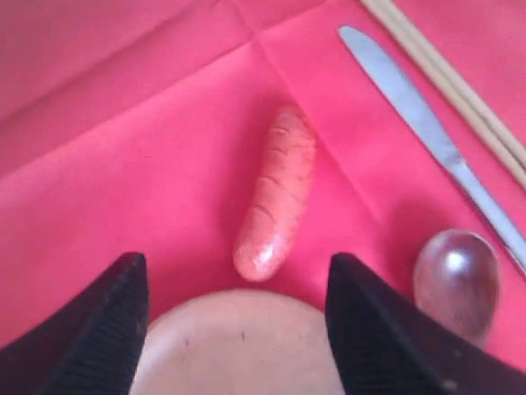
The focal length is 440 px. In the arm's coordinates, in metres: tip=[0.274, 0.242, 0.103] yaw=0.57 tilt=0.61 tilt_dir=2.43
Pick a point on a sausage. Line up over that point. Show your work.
Sausage: pixel (278, 192)
Where the gripper would land: (274, 276)
Error right in the picture ~ 0.003 m
Error up in the picture ~ 0.041 m
Picture right, in the arm's axes = (cos(yaw), sin(yaw)) = (cos(0.57), sin(0.57)) = (0.842, 0.540)
Picture up, in the arm's axes = (-sin(yaw), cos(yaw)) = (-0.540, 0.842)
Move = error right * picture right + error up * picture up = 0.003 * (0.842, 0.540) + 0.041 * (-0.540, 0.842) = (-0.020, 0.036) m
New position = tip + move = (0.274, 0.242) + (-0.020, 0.036) = (0.254, 0.278) m
Distance to move = sqrt((-0.020)**2 + 0.036**2) = 0.041 m
Already lined up (within 0.02 m)? 0.041 >= 0.02, so no
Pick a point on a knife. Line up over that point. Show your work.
Knife: pixel (418, 115)
Where the gripper would land: (274, 276)
Error right in the picture ~ 0.078 m
Error up in the picture ~ 0.088 m
Picture right, in the arm's axes = (cos(yaw), sin(yaw)) = (cos(0.57), sin(0.57)) = (0.842, 0.540)
Picture up, in the arm's axes = (-sin(yaw), cos(yaw)) = (-0.540, 0.842)
Move = error right * picture right + error up * picture up = 0.078 * (0.842, 0.540) + 0.088 * (-0.540, 0.842) = (0.018, 0.116) m
New position = tip + move = (0.274, 0.242) + (0.018, 0.116) = (0.292, 0.358) m
Distance to move = sqrt(0.018**2 + 0.116**2) = 0.117 m
Already lined up (within 0.02 m)? 0.117 >= 0.02, so no
